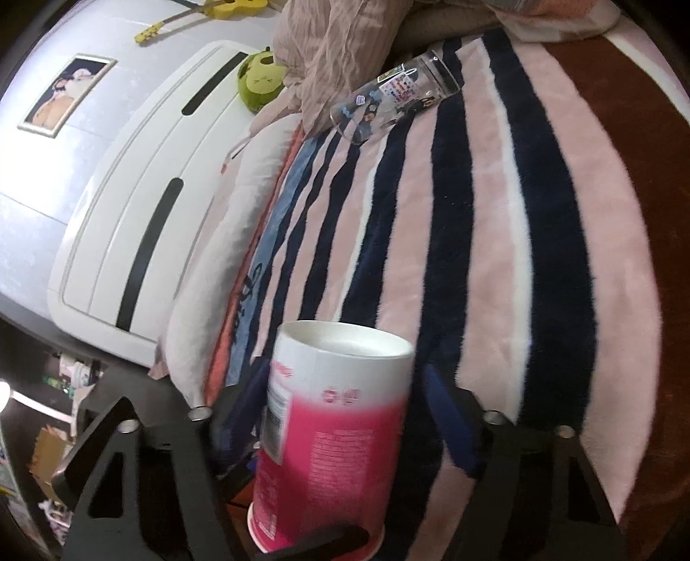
**Question:** distance camera the white headboard at column 142, row 207
**Answer:** 65.8 cm.

**Question:** How far off is the cup at column 332, row 432 from whoever took this picture?
**Answer:** 8.6 cm.

**Question:** How far is the cup at column 332, row 432 to the spot at column 284, row 162?
**Answer:** 53.3 cm.

**Question:** Does the spot at column 127, row 318 or the spot at column 284, row 162 sit farther from the camera?
**Answer:** The spot at column 127, row 318.

